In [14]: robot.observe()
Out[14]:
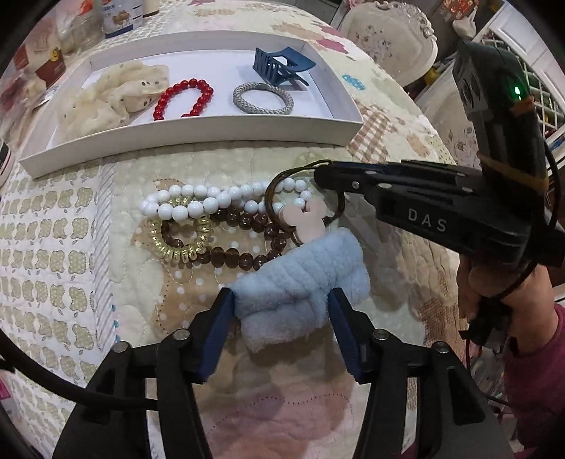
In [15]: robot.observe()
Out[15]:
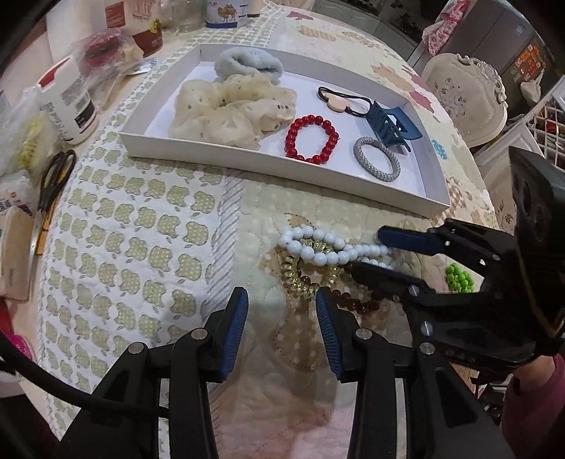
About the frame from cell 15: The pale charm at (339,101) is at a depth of 0.234 m.
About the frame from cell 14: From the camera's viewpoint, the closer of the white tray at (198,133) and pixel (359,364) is pixel (359,364).
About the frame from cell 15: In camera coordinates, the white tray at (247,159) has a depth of 0.158 m.
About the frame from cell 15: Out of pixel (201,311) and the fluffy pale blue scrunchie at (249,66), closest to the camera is pixel (201,311).
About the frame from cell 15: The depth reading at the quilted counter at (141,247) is 0.141 m.
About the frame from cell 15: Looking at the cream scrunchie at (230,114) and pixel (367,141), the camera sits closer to the cream scrunchie at (230,114).
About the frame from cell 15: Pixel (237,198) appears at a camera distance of 0.171 m.
